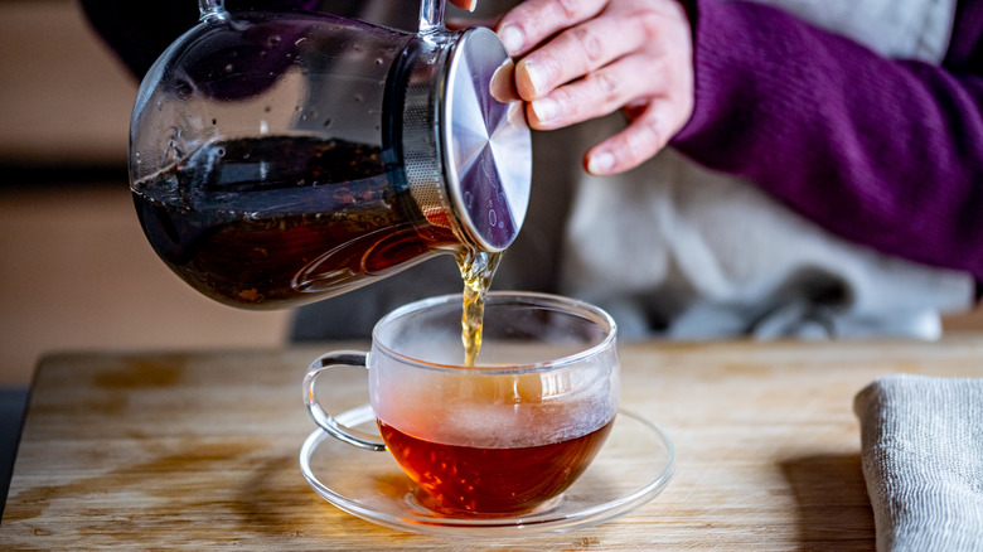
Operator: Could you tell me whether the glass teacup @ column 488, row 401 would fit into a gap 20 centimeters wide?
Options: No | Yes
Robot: Yes
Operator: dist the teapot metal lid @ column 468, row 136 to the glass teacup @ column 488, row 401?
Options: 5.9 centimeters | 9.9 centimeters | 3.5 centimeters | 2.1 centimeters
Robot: 9.9 centimeters
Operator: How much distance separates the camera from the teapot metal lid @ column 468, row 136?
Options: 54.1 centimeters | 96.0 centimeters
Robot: 54.1 centimeters
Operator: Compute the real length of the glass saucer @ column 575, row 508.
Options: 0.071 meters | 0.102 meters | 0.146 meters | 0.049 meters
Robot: 0.146 meters
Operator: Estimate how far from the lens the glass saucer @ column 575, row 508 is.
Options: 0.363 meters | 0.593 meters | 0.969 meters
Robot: 0.593 meters
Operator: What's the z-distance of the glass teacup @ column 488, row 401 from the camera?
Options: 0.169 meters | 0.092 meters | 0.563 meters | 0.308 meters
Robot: 0.563 meters
